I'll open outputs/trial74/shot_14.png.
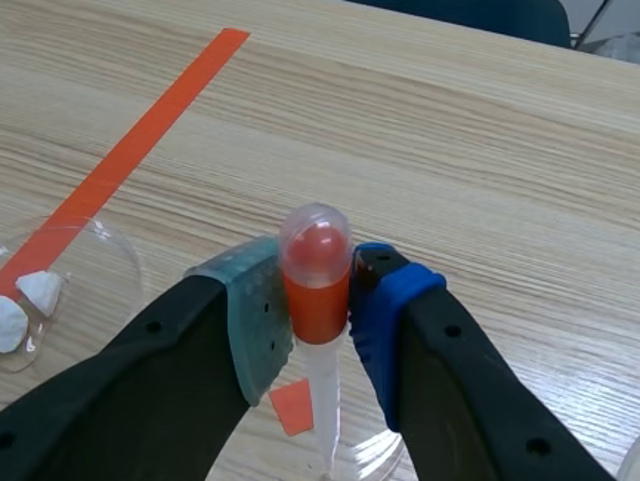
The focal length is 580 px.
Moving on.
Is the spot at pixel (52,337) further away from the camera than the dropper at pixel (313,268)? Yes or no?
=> Yes.
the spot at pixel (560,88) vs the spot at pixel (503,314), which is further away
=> spot at pixel (560,88)
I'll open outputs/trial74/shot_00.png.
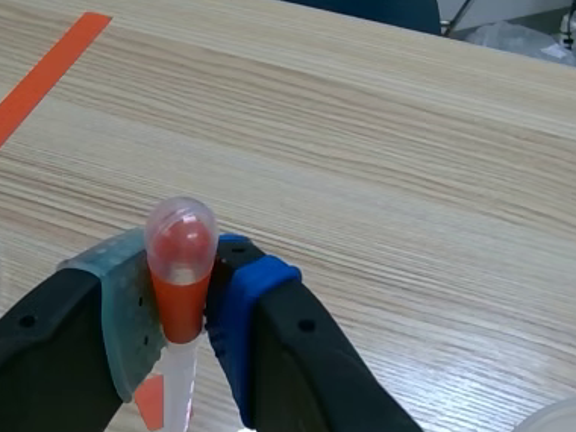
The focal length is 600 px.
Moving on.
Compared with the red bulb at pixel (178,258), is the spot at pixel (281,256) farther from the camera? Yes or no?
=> Yes.
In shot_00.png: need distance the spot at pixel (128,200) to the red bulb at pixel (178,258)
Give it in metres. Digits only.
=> 0.198
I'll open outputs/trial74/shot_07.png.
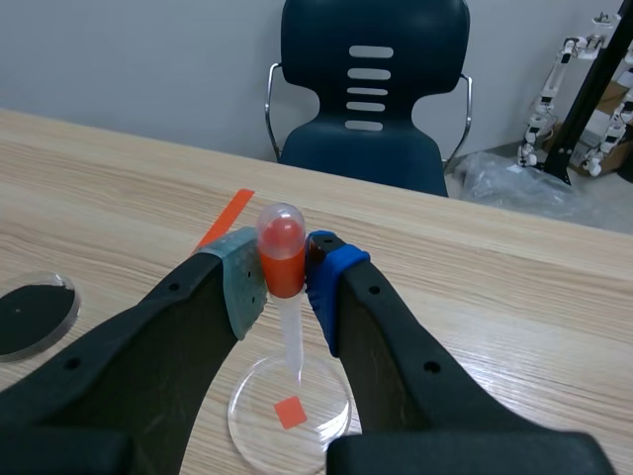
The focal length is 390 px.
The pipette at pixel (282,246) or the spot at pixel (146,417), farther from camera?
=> pipette at pixel (282,246)
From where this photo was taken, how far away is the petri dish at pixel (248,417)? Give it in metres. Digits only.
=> 0.288
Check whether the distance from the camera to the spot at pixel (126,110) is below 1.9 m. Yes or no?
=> Yes.
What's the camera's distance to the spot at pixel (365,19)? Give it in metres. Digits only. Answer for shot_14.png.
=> 0.404
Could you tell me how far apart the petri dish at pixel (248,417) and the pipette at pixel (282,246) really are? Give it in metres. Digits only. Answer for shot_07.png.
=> 0.235
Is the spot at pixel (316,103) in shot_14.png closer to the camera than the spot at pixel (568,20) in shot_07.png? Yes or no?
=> Yes.
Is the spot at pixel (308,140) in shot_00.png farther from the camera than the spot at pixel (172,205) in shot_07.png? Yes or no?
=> No.
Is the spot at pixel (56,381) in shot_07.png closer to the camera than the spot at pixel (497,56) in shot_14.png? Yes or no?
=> Yes.
